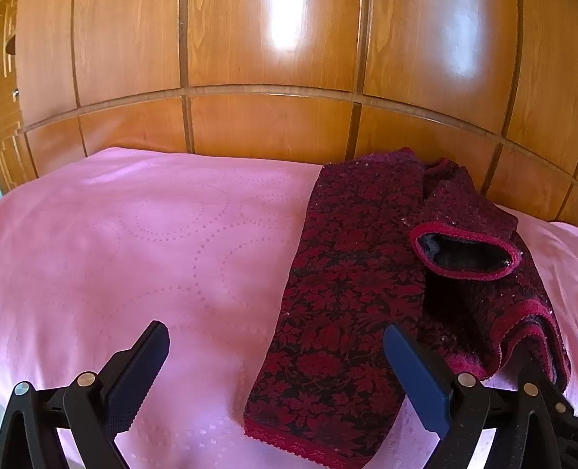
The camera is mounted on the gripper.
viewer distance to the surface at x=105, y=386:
56 millimetres
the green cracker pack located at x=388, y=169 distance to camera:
No green cracker pack in view
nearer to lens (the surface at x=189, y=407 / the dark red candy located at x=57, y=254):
Dark red candy not found
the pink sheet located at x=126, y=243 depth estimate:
262 millimetres
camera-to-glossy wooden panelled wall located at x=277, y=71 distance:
464 millimetres
